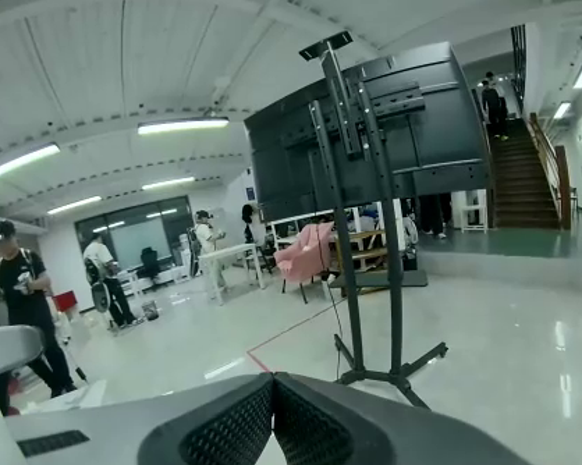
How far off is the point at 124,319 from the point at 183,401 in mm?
3747

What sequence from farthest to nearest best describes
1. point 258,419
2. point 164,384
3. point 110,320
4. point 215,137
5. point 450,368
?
point 215,137, point 110,320, point 164,384, point 450,368, point 258,419

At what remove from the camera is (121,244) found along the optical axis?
4546 millimetres

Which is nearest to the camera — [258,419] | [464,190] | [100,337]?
[258,419]

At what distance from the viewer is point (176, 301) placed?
134.73 inches

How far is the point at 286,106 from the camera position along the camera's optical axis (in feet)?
3.76

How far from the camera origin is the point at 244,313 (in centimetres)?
237.0

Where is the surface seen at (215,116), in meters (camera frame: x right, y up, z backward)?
(-0.998, 1.617, -2.669)

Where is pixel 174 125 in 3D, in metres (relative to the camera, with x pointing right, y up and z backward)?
(-1.417, 1.387, -2.355)

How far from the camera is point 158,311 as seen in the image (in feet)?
9.93

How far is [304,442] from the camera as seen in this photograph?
2.67 inches

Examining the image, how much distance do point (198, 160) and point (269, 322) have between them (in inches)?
163.78

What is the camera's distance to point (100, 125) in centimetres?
201.4

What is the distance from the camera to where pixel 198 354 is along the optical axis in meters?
1.60

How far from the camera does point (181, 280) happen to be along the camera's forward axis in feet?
16.98

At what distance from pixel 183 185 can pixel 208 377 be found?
5.28 meters

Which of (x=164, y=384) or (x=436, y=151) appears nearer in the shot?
(x=436, y=151)

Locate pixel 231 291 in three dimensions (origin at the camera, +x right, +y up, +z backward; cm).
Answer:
(-102.2, -100.9, -343.2)

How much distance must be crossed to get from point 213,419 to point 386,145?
3.390ft

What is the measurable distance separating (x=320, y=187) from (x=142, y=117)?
2.82m

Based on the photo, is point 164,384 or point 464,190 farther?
point 164,384

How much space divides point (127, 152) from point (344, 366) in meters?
4.38
